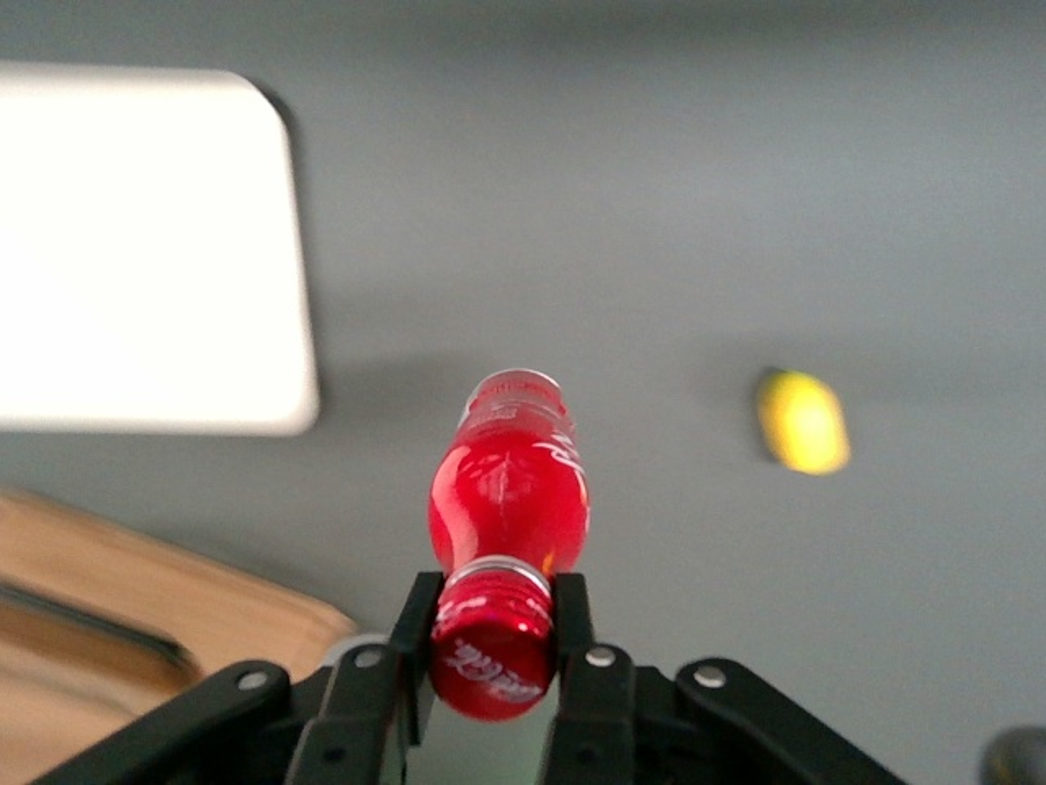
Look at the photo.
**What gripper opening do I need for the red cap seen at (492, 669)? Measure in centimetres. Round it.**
2

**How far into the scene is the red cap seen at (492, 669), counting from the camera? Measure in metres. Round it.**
0.12

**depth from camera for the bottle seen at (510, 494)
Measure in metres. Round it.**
0.16

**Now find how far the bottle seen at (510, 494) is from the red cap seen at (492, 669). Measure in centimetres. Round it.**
5

